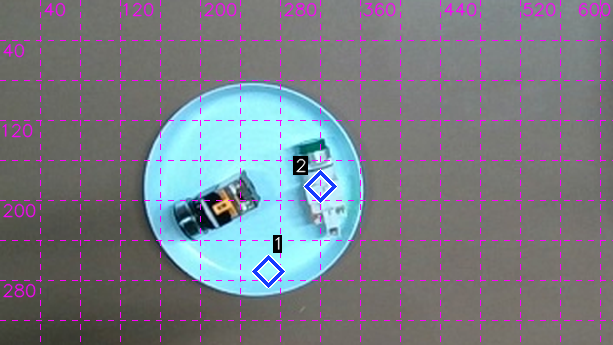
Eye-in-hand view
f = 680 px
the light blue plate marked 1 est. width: 18.8 cm
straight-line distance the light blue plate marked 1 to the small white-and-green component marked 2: 9.9 cm
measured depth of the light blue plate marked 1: 60.1 cm
